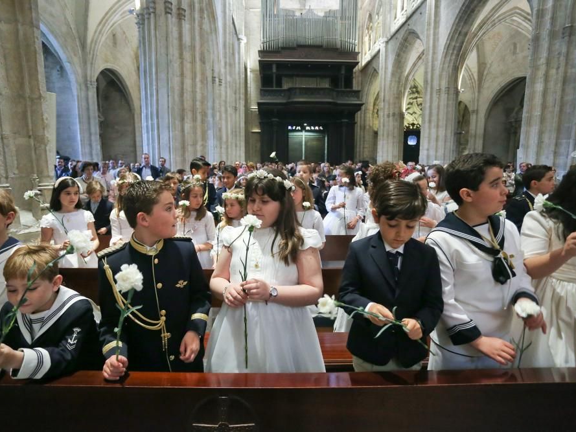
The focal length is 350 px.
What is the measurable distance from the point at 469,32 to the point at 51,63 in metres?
18.5

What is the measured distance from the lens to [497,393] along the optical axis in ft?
4.31

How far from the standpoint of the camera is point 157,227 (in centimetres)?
167

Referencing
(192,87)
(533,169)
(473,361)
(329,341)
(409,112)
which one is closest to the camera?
(473,361)

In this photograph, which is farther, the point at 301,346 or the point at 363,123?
the point at 363,123

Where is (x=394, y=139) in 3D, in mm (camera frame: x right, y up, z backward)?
(6684, 4833, -22328)

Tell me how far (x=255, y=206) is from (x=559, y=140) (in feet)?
35.3

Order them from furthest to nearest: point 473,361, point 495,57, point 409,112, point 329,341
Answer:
point 409,112, point 495,57, point 329,341, point 473,361

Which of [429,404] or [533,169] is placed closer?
[429,404]

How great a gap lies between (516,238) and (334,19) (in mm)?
27645

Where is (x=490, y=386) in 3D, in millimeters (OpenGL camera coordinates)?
(740, -627, -1309)

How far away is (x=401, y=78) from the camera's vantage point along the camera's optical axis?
2209cm

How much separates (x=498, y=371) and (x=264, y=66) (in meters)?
26.3

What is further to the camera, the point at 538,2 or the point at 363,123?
the point at 363,123

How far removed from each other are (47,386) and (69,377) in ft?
0.25

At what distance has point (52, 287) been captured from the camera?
4.67ft

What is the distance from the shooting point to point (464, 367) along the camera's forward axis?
165 cm

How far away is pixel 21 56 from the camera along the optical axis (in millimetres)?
4006

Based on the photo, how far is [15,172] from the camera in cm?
405

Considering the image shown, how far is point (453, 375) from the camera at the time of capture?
54.5 inches

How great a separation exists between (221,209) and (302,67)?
24497 millimetres

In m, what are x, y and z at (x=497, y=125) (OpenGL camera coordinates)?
(13.23, 5.70, -22.56)

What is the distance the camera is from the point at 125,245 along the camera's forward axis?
1.73 m
